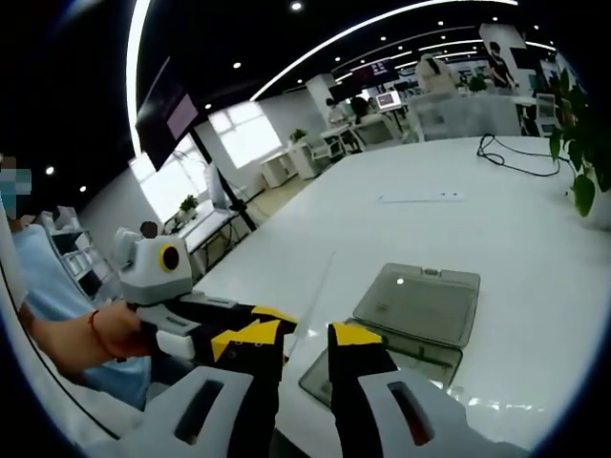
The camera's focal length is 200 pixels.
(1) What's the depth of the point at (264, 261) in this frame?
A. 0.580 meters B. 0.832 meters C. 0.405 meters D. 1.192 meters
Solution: A.
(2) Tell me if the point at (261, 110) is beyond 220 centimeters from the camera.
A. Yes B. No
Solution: A.
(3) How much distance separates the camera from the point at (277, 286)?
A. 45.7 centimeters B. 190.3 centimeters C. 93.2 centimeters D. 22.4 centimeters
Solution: A.
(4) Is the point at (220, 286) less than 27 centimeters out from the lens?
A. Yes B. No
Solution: B.
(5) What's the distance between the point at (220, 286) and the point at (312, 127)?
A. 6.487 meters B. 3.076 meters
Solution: A.
